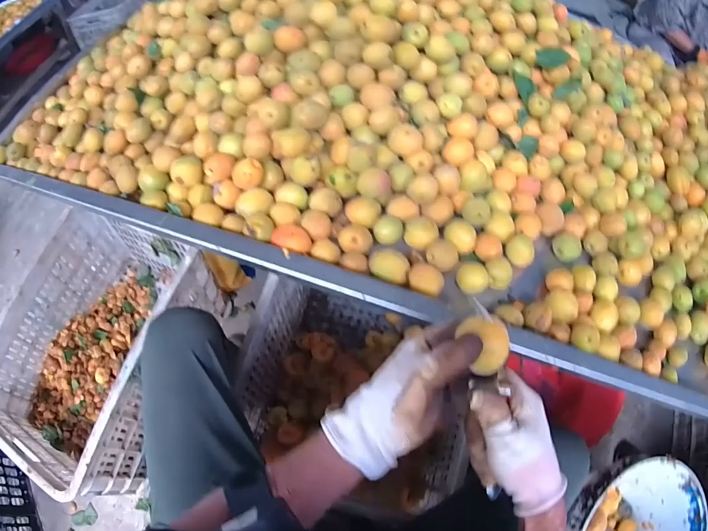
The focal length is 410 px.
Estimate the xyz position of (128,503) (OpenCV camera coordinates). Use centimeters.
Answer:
(-50.1, 51.4, 67.9)

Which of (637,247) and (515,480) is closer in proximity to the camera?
(515,480)

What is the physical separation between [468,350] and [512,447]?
88mm

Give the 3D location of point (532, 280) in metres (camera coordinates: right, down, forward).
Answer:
(0.254, 0.019, 0.541)

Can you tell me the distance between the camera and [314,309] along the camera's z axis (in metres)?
0.921

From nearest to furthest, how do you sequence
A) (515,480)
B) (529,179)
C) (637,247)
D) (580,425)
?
(515,480) < (637,247) < (529,179) < (580,425)

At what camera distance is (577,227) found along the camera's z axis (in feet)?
1.750

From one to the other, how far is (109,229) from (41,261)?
0.666 ft

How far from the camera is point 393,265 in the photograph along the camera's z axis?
47.5 centimetres

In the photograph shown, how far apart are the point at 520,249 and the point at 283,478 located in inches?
16.06

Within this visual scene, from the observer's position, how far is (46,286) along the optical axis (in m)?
0.686

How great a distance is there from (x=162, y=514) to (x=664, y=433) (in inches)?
45.25

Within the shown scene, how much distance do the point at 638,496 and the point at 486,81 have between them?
80.4cm

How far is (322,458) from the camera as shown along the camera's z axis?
28.7 centimetres

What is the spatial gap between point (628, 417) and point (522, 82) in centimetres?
79.7

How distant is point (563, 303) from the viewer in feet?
1.491

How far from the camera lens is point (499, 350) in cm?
28.7

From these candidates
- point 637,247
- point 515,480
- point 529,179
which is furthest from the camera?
point 529,179

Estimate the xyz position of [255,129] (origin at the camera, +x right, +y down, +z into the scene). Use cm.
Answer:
(-13.1, -18.5, 51.7)

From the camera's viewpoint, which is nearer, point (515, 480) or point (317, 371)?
point (515, 480)

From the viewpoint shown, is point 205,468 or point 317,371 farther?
point 317,371

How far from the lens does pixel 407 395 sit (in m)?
0.279

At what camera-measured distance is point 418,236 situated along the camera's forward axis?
1.664 feet
